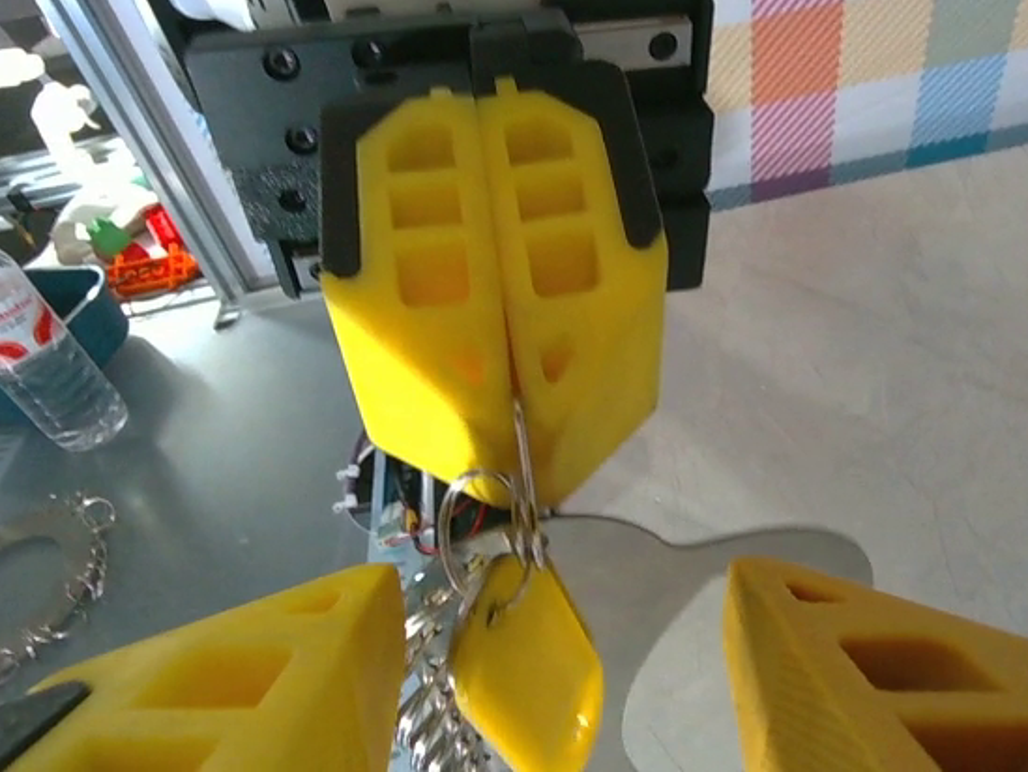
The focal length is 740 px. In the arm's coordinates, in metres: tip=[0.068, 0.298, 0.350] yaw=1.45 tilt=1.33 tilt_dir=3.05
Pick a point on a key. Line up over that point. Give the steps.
Key: at (527, 664)
Where the gripper would land: (573, 648)
Offset right in the image ≈ -0.006 m
Offset up in the image ≈ -0.003 m
Image right, in the arm's axes = (cos(yaw), sin(yaw)) = (cos(1.45), sin(1.45)) = (0.121, 0.993)
Image up, in the arm's axes = (-sin(yaw), cos(yaw)) = (-0.993, 0.121)
Move = offset right * image right + offset up * image up = -0.006 * (0.121, 0.993) + (-0.003) * (-0.993, 0.121) = (0.002, -0.006) m
New position = tip + move = (0.068, 0.298) + (0.002, -0.006) = (0.070, 0.292) m
Length of the move = sqrt(0.002^2 + (-0.006)^2) = 0.006 m
Already lined up (within 0.02 m)? 0.006 < 0.02, so yes
